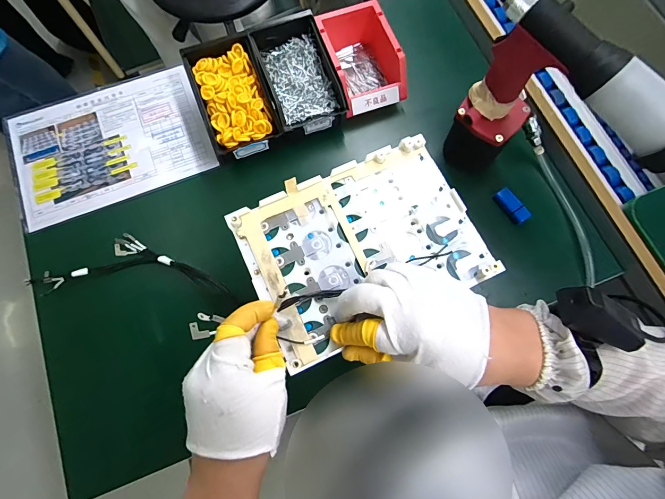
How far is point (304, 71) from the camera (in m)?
0.53
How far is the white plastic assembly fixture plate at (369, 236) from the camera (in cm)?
37.3
